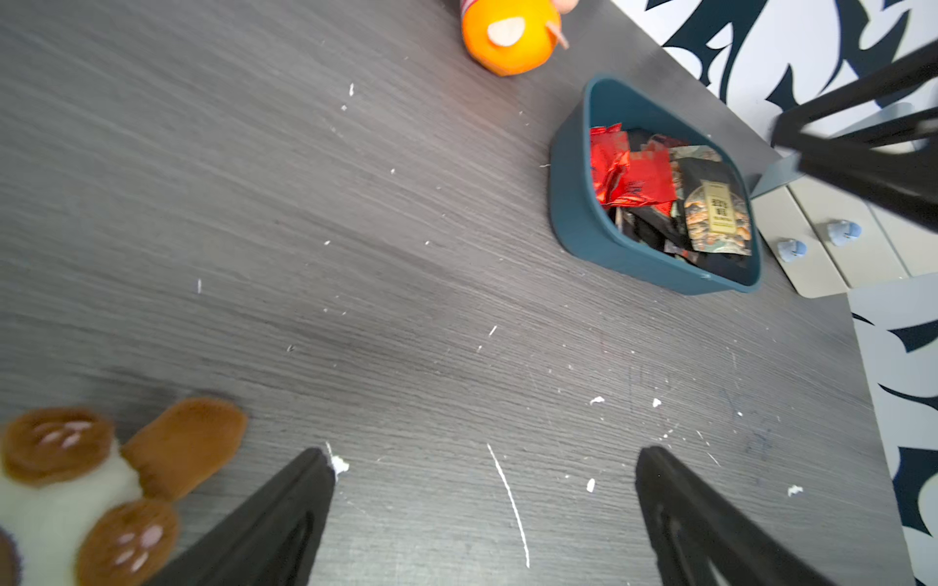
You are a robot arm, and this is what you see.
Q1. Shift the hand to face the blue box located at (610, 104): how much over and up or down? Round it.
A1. right by 14 centimeters and up by 9 centimeters

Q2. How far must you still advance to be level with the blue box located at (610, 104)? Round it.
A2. 31 centimeters

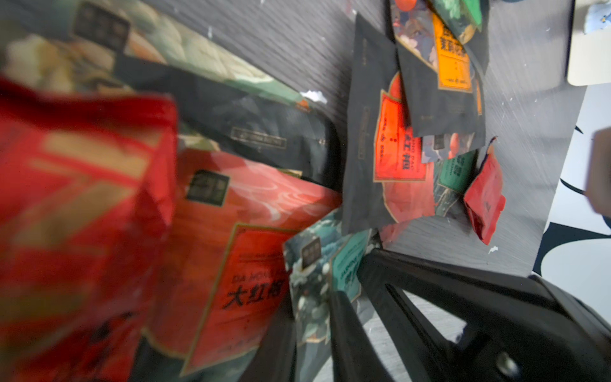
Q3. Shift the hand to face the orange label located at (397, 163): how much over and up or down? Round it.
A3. right by 4 centimeters and up by 5 centimeters

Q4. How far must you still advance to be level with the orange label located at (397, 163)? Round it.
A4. 3 centimeters

